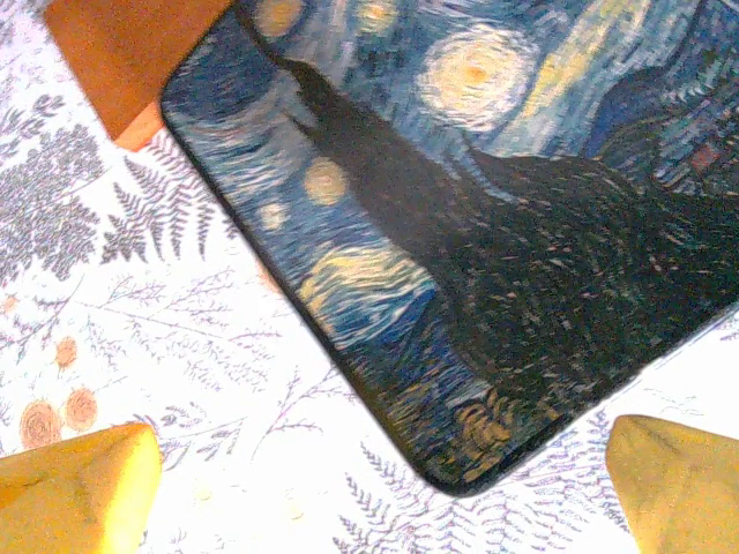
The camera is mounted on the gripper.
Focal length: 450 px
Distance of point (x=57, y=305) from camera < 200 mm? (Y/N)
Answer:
N.
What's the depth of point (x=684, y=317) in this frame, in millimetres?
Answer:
108 mm.
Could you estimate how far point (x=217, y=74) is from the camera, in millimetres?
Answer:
159 mm.
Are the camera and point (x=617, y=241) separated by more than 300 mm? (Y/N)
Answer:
N.
